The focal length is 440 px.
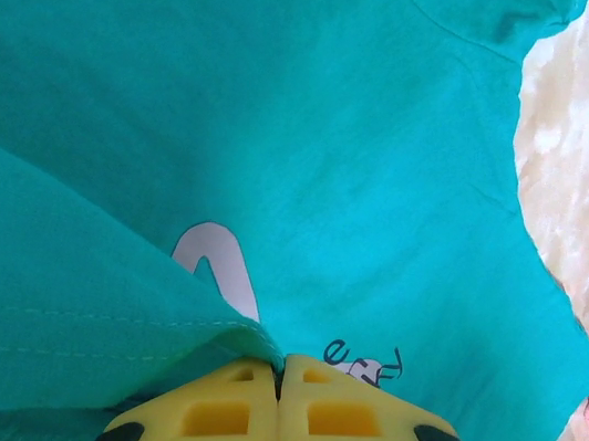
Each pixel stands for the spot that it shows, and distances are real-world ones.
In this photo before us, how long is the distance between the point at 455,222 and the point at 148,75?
0.526 ft

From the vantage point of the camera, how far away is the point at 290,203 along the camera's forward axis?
158mm

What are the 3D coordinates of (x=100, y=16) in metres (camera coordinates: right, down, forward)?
(-0.049, -0.052, 0.107)

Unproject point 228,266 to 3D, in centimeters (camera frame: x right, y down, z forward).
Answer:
(-2.3, 1.6, 15.3)

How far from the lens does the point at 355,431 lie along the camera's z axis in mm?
73

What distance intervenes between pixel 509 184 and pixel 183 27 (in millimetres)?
186

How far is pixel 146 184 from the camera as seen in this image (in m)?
0.127

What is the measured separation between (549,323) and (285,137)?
0.272 m

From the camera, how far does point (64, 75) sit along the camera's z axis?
107 mm

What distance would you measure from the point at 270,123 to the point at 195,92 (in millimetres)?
28

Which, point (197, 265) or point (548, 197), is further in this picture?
point (548, 197)

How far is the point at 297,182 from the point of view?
0.157m

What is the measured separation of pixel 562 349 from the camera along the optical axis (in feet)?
1.141

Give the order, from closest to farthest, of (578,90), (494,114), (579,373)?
(494,114)
(578,90)
(579,373)

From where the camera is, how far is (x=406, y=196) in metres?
0.191

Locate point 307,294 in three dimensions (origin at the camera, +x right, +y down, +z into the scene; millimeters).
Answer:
(5, 30, 177)

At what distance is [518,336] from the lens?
29.9 cm

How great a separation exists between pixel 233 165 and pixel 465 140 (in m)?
0.116

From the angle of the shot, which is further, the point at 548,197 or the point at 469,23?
the point at 548,197

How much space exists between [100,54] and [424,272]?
170mm

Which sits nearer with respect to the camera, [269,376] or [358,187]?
[269,376]

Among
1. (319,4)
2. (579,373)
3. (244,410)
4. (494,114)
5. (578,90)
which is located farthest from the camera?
(579,373)

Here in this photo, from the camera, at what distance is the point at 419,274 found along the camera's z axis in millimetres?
214
